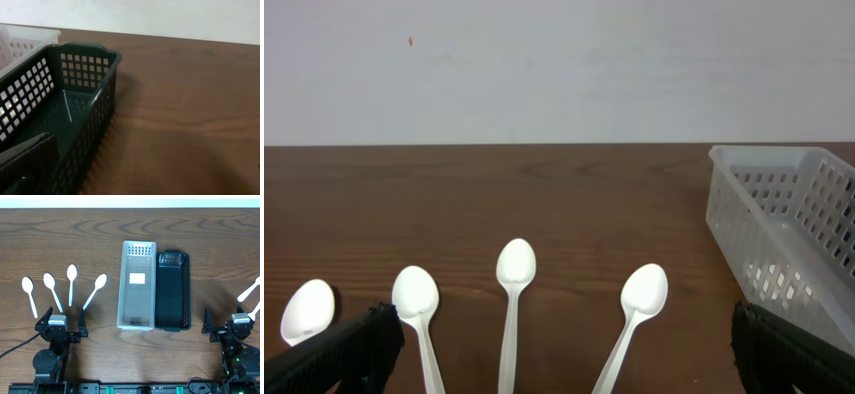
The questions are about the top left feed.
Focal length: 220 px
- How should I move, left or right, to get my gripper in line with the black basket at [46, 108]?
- Confirmed: left.
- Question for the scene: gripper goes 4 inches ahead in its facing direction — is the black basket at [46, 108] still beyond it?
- Yes
